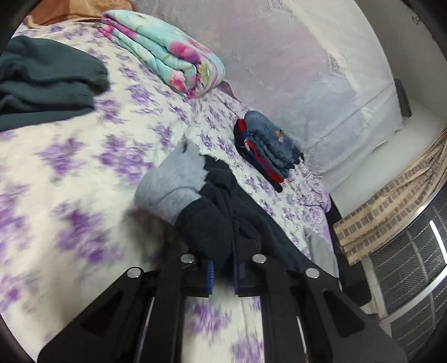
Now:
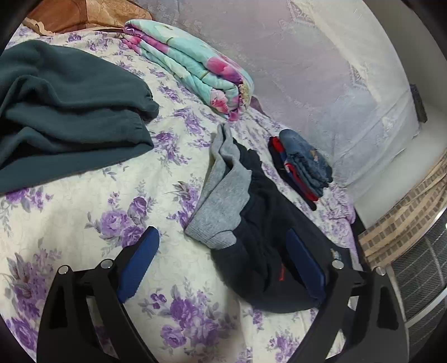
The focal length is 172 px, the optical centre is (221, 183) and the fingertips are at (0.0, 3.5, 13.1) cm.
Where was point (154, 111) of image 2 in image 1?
[102, 84]
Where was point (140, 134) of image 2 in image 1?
[85, 99]
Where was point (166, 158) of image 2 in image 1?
[103, 117]
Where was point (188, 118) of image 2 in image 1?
[137, 92]
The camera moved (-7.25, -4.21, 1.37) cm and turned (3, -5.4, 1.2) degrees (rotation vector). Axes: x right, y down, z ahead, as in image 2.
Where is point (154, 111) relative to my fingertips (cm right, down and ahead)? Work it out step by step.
In image 1: (102, 84)
Lens distortion: too large to triangulate
Depth ≈ 18.0 cm
Right of the camera ≈ -8.0 cm
Down from the camera ≈ -8.5 cm
From the fingertips = (right, down, depth) - fingertips = (-8.0, -8.5, 18.0) - (0.0, 3.5, 13.1) = (-8.0, -12.0, 4.9) cm
Between the fingers? no
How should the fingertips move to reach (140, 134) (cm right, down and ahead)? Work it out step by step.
In image 1: (85, 99)
Lens distortion: too large to triangulate
Depth ≈ 14.0 cm
Right of the camera ≈ -7.4 cm
Down from the camera ≈ -4.5 cm
From the fingertips = (right, down, depth) - fingertips = (-7.4, -4.5, 14.0) - (0.0, 3.5, 13.1) = (-7.4, -8.0, 0.9) cm
Between the fingers? no
